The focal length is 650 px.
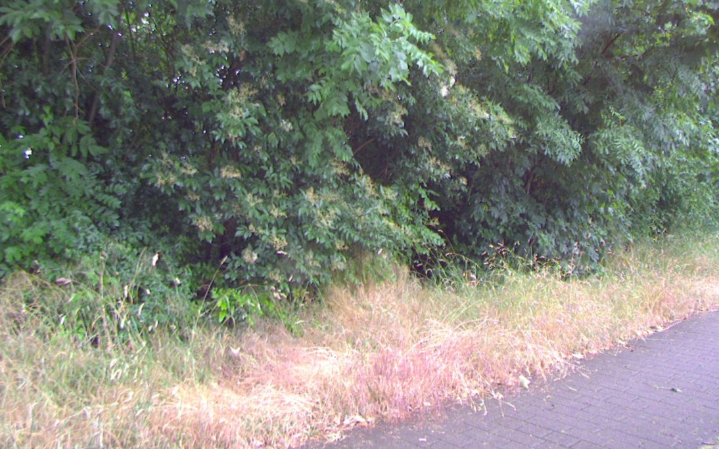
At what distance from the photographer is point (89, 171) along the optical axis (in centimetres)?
451

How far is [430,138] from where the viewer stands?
7125 mm

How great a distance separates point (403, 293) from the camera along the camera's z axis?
7027mm

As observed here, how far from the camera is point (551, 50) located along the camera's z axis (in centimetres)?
688

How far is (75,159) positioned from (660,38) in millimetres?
6319

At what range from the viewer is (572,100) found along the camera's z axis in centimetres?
773

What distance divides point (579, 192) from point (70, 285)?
7.16 meters

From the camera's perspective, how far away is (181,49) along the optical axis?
13.4ft

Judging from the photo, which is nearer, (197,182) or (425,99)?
(197,182)

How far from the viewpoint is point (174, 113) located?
4901 millimetres

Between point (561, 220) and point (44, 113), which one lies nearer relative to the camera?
point (44, 113)

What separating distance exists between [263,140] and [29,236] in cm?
173

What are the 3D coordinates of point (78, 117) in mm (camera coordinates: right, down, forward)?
(-2024, -742, 4539)

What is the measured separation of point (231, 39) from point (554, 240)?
559 centimetres

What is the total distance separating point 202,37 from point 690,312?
6.38 metres

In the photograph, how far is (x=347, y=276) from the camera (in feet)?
19.7

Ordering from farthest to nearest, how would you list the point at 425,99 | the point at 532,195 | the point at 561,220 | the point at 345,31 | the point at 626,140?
the point at 532,195 → the point at 561,220 → the point at 626,140 → the point at 425,99 → the point at 345,31

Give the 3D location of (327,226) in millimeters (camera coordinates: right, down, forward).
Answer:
(-262, 13, 5226)

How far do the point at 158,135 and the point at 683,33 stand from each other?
19.5 ft

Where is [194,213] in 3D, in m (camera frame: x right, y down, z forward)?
(-1.19, -0.07, 4.62)

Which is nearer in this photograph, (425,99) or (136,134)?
(136,134)

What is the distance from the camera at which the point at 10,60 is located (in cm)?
393

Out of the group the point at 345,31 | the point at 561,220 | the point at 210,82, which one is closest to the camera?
the point at 345,31
